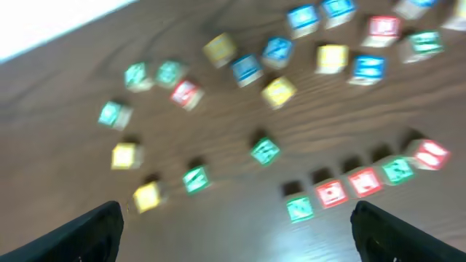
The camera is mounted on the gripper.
Q1. In reach or out of reach: with a 520mm straight-line reach from the fingertips, is the red-framed cube at [330, 192] within reach? Reply YES or NO.
A1. YES

Q2. Answer right or left: which side of the yellow-faced cube at [279, 91] is the gripper on in the image?
A2. left

Q3. In image coordinates, must the yellow-faced cube at [279, 91] move up or down to reach the red-framed cube at [330, 192]?
A3. down

